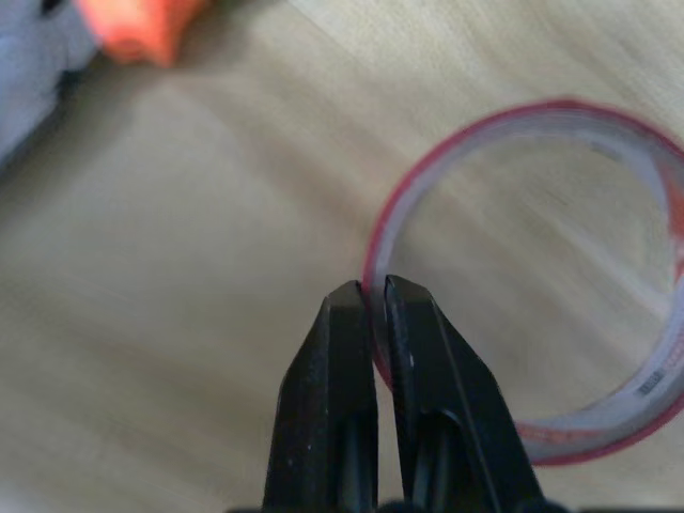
Find the depth of the surface at (451, 251). Measure in m. Digits only.
Answer: 0.112
How far is the tape @ (631, 401) to the surface at (168, 438)? Measure in m. Digits only.
Answer: 0.117
How far is the tape @ (631, 401) from where the picture was taken? Measure in m. Digits only.
Answer: 0.109
depth of the surface at (223, 239)
Measure in m. Digits only.
Answer: 0.102
What depth does the camera see the surface at (455, 222) at? Measure in m. Digits only.
Answer: 0.112
the depth at the surface at (174, 368)? Measure in m. Digits only.
Answer: 0.099
